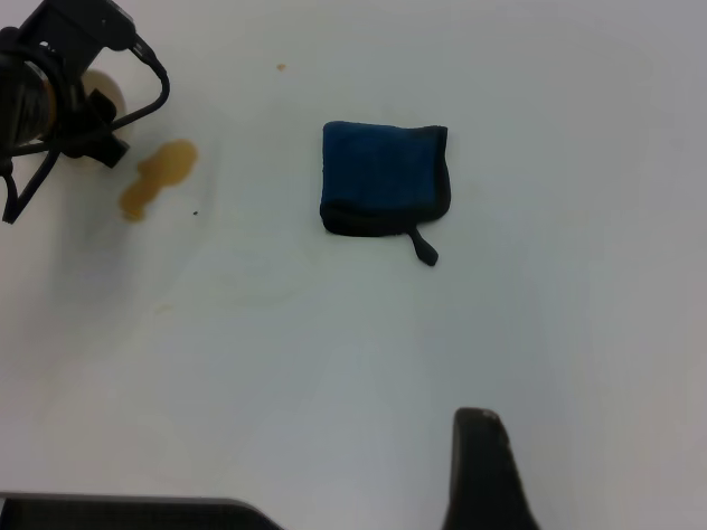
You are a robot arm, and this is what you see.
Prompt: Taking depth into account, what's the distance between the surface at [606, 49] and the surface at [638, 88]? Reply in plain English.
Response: Looks like 59 millimetres.

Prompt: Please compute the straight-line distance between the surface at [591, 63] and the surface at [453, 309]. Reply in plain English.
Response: They're about 312 millimetres apart.

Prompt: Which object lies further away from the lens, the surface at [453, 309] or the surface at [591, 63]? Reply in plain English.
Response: My answer is the surface at [591, 63].

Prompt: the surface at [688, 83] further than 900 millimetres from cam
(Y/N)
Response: N

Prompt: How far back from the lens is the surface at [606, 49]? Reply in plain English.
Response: Depth: 683 millimetres.

